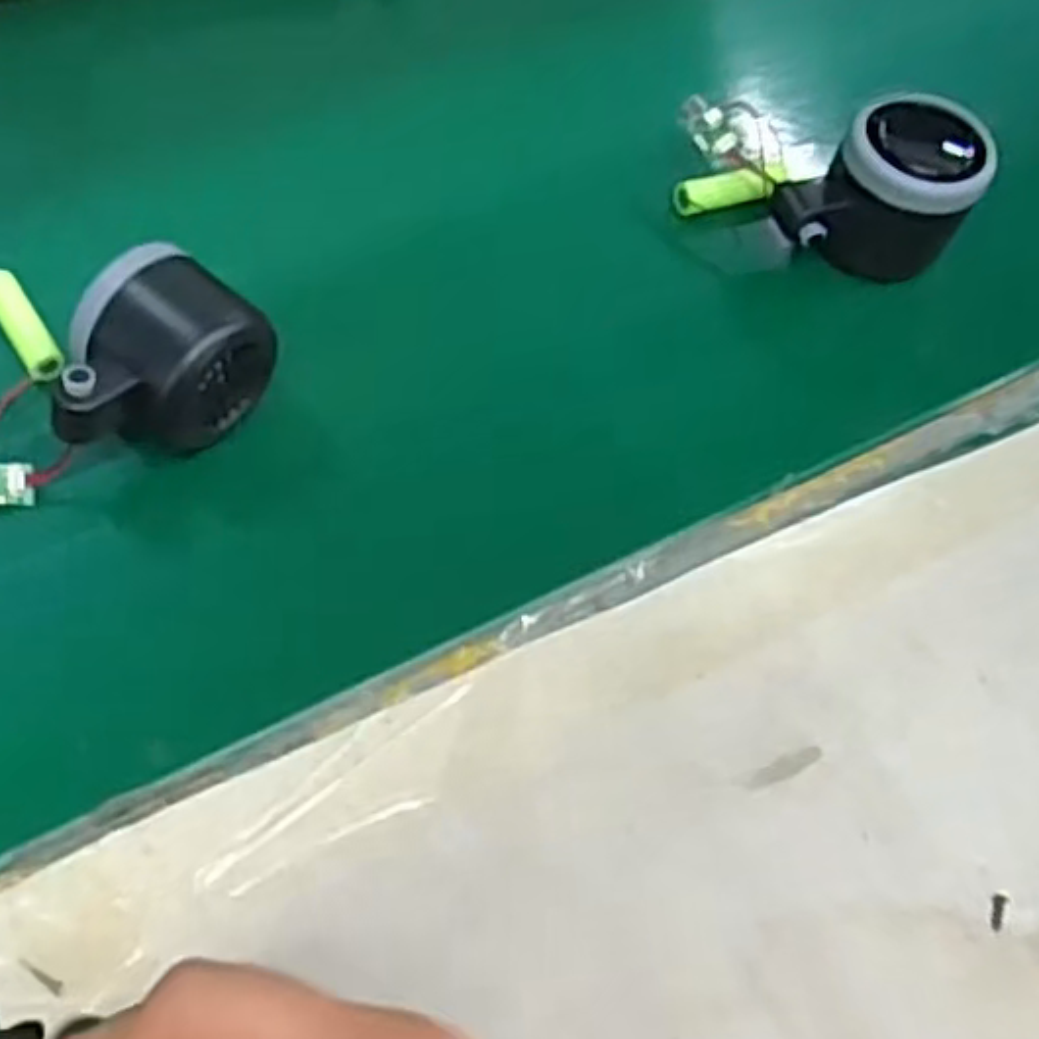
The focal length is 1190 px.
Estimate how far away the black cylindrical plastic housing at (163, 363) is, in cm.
42.6
